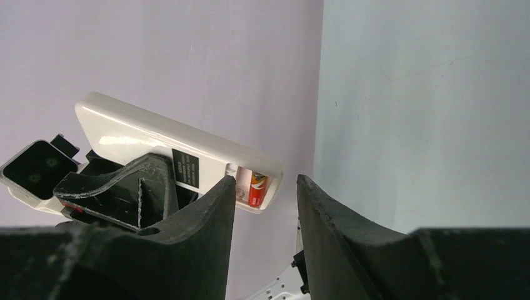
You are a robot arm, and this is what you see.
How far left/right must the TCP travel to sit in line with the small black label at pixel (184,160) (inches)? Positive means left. 2.0
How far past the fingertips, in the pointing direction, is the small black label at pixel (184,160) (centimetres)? 1.8
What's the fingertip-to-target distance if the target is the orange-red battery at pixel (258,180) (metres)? 0.013
